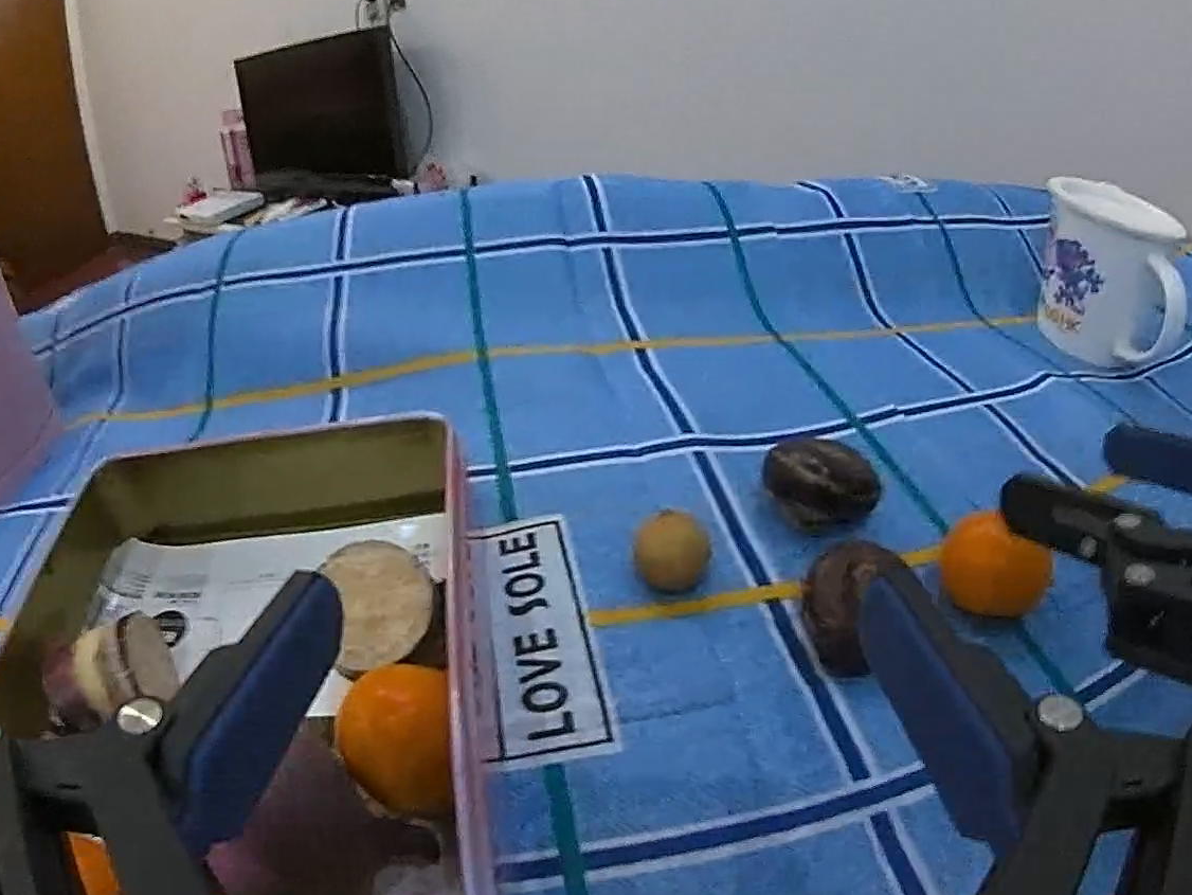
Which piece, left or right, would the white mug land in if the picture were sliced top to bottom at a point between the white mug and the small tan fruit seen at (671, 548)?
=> right
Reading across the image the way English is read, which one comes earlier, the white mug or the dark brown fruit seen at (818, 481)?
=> the dark brown fruit
